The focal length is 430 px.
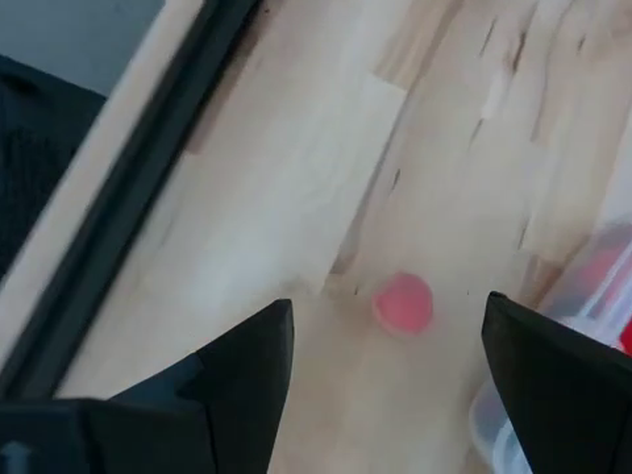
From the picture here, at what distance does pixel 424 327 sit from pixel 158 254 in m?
0.140

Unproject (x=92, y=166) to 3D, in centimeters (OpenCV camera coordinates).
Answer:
(-10.6, -3.4, 21.2)

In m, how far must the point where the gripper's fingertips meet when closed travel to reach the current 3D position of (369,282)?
0.113

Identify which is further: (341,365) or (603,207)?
(603,207)

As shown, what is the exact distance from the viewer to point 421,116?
0.236 meters

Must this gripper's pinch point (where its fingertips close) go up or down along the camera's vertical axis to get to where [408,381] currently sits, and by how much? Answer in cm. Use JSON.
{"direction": "down", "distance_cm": 5.4}

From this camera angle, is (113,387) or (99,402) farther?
(113,387)

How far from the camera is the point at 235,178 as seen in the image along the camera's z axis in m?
0.223

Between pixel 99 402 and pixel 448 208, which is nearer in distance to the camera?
pixel 99 402

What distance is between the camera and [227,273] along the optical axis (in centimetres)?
21.7

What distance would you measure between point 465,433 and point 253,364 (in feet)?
0.599

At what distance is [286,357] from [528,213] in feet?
0.624

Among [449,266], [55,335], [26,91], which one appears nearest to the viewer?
[55,335]

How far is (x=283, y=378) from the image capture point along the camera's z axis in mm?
95

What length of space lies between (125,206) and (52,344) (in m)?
0.069

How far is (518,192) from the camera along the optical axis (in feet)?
0.767

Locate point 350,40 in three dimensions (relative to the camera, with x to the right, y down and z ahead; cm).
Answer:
(2.0, -11.1, 23.9)

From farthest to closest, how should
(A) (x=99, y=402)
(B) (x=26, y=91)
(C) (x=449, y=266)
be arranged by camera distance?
(B) (x=26, y=91), (C) (x=449, y=266), (A) (x=99, y=402)

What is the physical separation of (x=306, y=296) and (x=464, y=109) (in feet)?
0.453

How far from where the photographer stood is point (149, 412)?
0.150 feet

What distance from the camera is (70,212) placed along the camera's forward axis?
20.7cm

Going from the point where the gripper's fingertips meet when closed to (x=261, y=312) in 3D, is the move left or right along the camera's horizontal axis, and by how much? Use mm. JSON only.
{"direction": "left", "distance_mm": 30}

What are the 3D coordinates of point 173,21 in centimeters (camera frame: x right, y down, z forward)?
(-7.3, -11.1, 22.6)

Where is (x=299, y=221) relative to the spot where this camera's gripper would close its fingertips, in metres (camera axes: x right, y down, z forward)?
(-0.026, -0.028, 0.114)

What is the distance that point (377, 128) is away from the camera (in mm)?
233

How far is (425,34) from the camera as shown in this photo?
9.57 inches

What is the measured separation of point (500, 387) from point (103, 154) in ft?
0.659
